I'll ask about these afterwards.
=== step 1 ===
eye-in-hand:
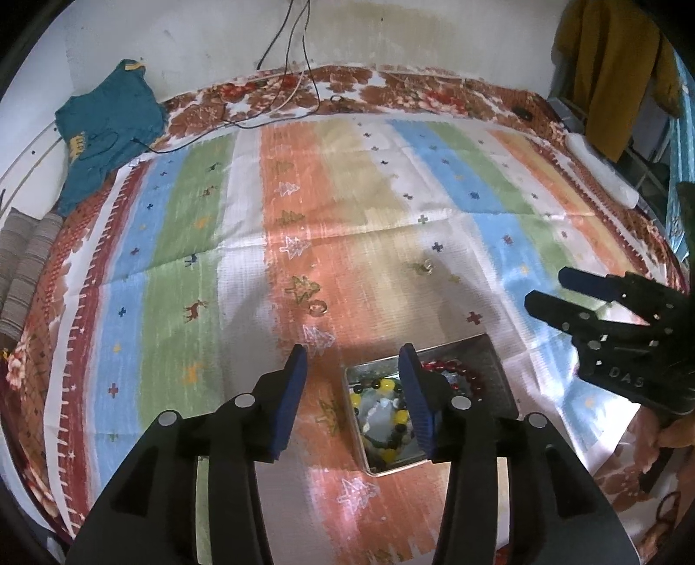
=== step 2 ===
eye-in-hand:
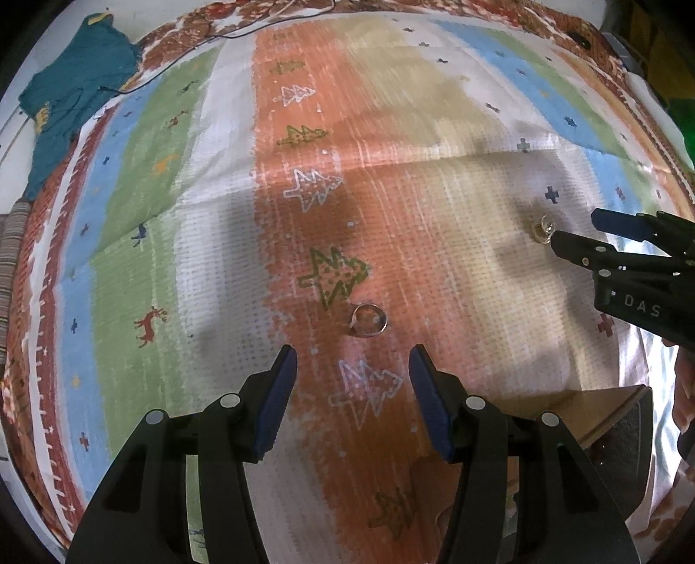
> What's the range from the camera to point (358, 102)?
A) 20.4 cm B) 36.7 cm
A) 20.4 cm
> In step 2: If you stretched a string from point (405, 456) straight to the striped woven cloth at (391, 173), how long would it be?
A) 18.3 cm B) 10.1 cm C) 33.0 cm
A) 18.3 cm
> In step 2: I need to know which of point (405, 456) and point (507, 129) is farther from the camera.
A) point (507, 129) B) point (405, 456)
A) point (507, 129)
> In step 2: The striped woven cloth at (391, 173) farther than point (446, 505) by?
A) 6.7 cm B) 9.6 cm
A) 6.7 cm
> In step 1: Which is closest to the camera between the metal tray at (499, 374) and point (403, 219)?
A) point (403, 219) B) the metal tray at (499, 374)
B) the metal tray at (499, 374)
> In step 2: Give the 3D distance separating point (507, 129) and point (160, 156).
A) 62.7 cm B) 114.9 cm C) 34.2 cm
C) 34.2 cm
